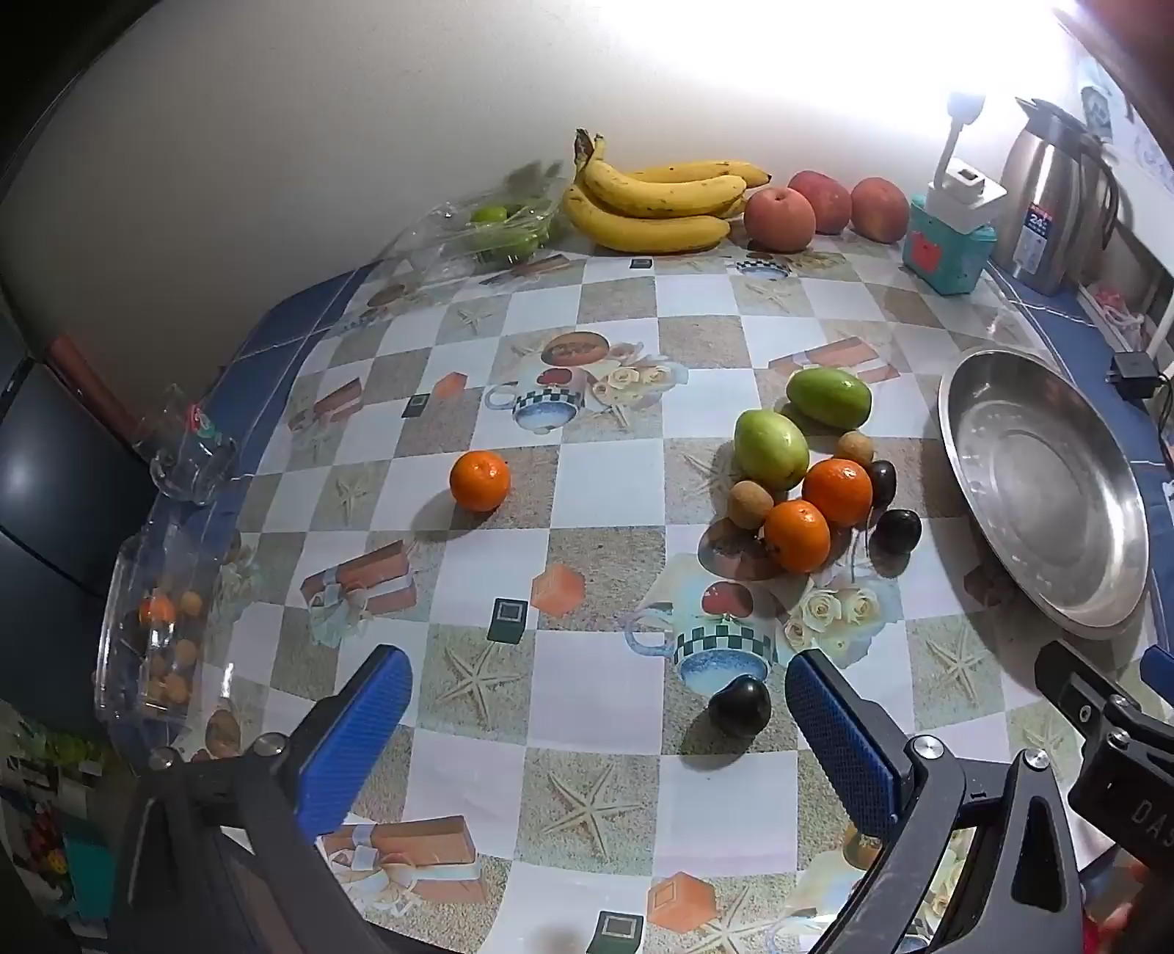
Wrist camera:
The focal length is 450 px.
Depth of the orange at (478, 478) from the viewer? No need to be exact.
I'd estimate 0.25 m.
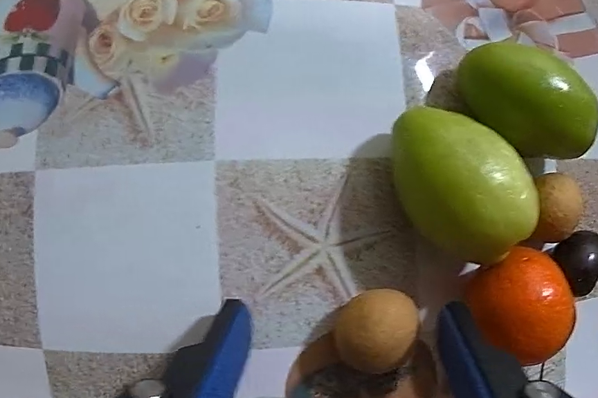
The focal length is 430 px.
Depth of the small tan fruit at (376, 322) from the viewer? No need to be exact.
I'd estimate 0.12 m.
